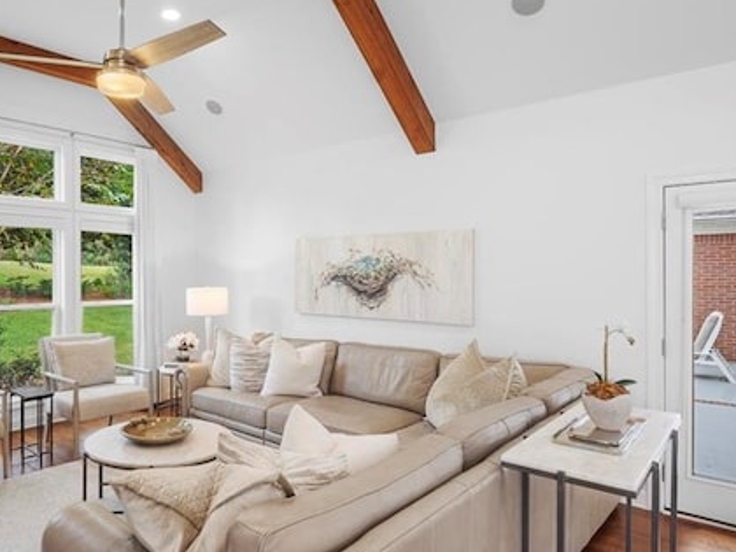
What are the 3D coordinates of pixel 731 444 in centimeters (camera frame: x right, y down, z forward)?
(207, 96, 352)

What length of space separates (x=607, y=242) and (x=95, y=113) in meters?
4.74

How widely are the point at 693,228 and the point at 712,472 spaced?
1.42 metres

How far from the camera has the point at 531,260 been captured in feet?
13.3

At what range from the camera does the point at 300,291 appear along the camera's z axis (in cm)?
528

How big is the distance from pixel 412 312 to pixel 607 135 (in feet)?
6.17

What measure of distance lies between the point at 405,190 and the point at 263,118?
154 cm

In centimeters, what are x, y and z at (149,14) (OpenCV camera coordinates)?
(-165, -198, 388)

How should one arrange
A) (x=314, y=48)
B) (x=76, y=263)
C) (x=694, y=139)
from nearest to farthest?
(x=694, y=139), (x=314, y=48), (x=76, y=263)

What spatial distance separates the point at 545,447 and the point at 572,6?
8.27ft

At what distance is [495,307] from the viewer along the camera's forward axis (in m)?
4.21

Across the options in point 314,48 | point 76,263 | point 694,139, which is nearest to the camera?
point 694,139

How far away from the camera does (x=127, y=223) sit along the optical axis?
5.56m

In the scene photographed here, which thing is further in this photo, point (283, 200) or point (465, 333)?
point (283, 200)

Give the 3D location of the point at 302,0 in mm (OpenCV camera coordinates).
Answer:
(-466, -1936, 3741)

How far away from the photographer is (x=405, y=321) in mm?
4648

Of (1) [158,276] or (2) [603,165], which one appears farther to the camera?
(1) [158,276]

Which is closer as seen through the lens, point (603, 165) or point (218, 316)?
point (603, 165)

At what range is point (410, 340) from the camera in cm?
465

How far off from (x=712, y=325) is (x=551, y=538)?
1.80 metres

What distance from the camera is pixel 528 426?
2606 millimetres

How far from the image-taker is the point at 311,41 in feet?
13.3

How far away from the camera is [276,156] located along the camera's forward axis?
548cm
